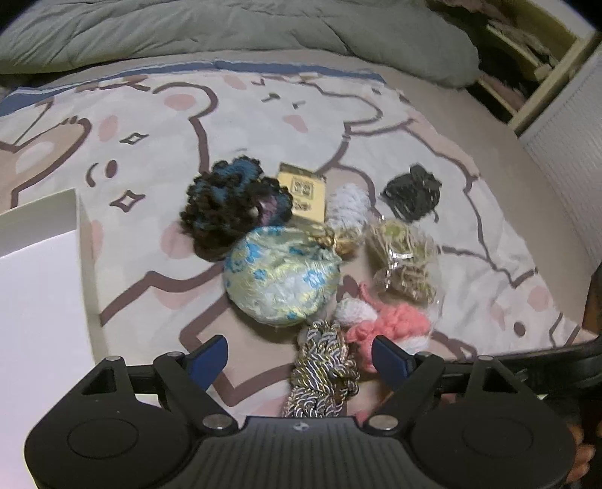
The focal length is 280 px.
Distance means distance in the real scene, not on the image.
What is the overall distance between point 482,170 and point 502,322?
392 millimetres

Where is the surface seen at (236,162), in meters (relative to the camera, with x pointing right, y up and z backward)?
(-0.056, 0.098, -0.225)

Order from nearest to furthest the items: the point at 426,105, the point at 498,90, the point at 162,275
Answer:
the point at 162,275, the point at 426,105, the point at 498,90

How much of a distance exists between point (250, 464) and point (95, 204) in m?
0.275

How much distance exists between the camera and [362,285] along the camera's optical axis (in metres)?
0.261

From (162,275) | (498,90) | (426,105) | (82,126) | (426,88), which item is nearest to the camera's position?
(162,275)

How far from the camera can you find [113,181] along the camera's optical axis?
22.9 centimetres

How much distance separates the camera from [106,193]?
222 millimetres

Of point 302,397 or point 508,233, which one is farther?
point 508,233

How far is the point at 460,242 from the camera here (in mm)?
346

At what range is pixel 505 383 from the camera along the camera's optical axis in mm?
71

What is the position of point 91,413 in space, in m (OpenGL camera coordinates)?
(-0.055, -0.036, -0.052)

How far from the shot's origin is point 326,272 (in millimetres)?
206

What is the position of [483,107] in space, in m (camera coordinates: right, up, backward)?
(0.752, 0.691, -0.823)

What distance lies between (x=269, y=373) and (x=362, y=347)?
0.071 m

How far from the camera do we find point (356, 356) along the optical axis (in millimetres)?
197

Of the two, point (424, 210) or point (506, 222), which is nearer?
point (424, 210)

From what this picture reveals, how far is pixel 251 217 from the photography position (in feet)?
0.735

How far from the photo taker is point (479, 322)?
29.0cm

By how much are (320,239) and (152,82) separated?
35.5 cm

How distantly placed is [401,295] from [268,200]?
5.98 inches

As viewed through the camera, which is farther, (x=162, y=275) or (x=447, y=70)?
(x=447, y=70)

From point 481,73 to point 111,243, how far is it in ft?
4.648
